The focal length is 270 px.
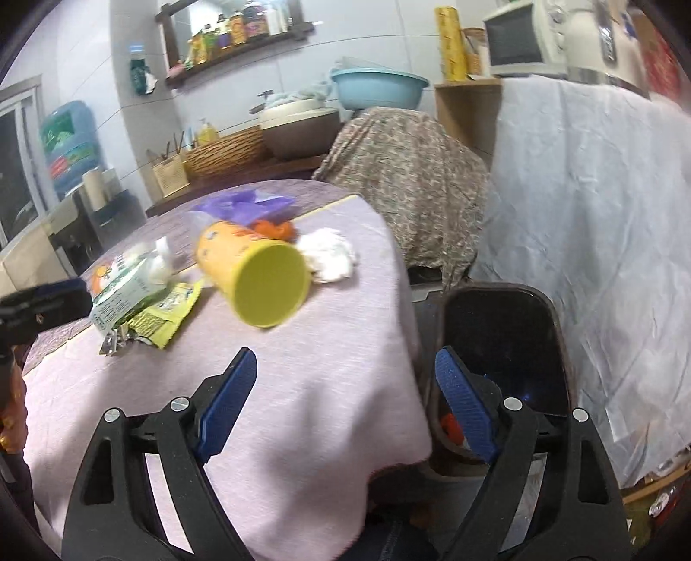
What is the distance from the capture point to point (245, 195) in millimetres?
382

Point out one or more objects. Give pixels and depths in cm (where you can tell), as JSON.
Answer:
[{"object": "white-draped counter", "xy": [583, 216]}, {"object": "black bin", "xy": [505, 345], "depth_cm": 45.5}, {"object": "crumpled white tissue", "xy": [331, 255], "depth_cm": 22.8}]

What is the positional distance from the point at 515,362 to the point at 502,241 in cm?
30.8

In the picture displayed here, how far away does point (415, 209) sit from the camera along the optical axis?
809 millimetres

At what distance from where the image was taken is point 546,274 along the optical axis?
1.374 feet

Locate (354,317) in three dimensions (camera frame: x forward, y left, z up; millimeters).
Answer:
(207, -6, -30)

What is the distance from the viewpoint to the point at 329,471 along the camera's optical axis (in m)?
0.12

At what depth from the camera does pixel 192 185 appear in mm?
920

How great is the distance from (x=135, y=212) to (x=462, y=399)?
4.365ft

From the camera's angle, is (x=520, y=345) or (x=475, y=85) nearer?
(x=520, y=345)

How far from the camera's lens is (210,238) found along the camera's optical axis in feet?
0.73

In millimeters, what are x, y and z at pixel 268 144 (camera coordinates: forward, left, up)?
(751, 250, 429)

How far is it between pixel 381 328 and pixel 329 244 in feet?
0.30

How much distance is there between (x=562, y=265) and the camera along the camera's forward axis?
0.37 meters

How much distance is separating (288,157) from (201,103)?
2.458ft

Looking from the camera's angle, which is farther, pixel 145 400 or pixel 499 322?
pixel 499 322

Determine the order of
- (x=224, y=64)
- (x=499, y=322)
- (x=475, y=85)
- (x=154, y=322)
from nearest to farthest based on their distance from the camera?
1. (x=154, y=322)
2. (x=499, y=322)
3. (x=475, y=85)
4. (x=224, y=64)

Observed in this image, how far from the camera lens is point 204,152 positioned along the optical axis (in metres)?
0.76
